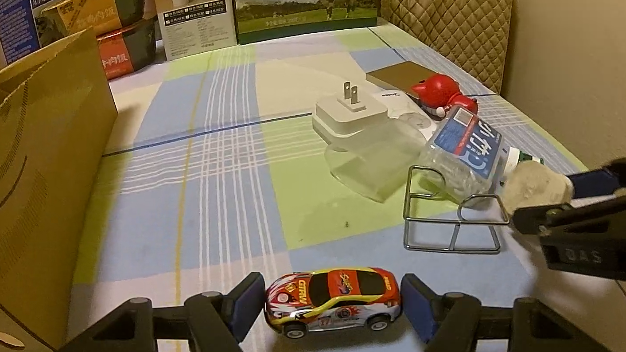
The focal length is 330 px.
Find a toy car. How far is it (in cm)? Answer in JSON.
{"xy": [332, 299], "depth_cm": 13.5}
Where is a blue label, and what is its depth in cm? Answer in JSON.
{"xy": [465, 137], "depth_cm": 24.0}
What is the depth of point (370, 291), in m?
0.14
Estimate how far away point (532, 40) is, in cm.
74.3
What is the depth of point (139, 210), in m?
0.24
